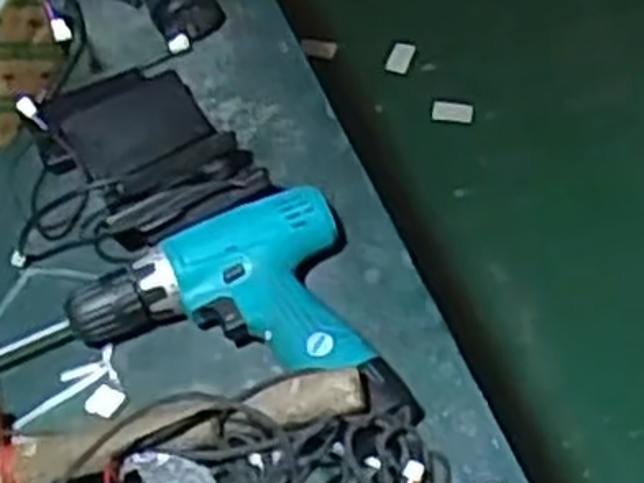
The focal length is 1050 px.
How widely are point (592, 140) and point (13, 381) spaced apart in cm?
122.3

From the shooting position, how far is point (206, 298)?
27.07 inches

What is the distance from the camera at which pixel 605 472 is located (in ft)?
4.491

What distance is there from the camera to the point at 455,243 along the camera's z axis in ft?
5.040

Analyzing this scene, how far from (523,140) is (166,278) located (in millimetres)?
1117

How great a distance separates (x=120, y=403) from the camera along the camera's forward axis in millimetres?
686

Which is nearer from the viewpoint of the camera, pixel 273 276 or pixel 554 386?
pixel 273 276

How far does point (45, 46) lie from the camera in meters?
0.800

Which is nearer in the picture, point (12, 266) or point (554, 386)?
point (12, 266)

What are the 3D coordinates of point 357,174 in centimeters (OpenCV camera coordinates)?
(2.6, -4.9, 77.4)

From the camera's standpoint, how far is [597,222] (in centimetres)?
161.5

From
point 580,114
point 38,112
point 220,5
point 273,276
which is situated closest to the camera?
point 273,276

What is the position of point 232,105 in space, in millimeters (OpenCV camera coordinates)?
(-68, -105, 814)

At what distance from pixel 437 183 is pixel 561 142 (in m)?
0.250

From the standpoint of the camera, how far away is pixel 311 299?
68.3 cm

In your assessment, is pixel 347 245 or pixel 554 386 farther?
pixel 554 386

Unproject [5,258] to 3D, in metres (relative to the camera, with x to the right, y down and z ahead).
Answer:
(-0.218, 0.012, 0.750)

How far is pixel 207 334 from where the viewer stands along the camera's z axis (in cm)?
71.6

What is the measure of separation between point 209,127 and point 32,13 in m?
0.149

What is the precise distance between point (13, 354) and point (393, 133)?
40.19 inches

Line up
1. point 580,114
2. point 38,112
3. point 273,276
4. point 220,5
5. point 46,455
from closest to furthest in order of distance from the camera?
point 46,455
point 273,276
point 38,112
point 220,5
point 580,114

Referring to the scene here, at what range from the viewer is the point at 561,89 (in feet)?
5.760

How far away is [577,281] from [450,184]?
0.249m
